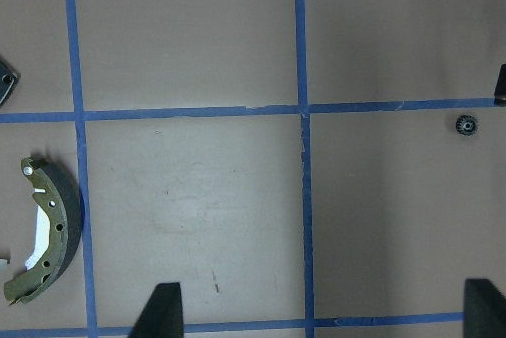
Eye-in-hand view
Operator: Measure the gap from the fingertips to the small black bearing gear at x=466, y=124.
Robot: Looks like 15.2 in.
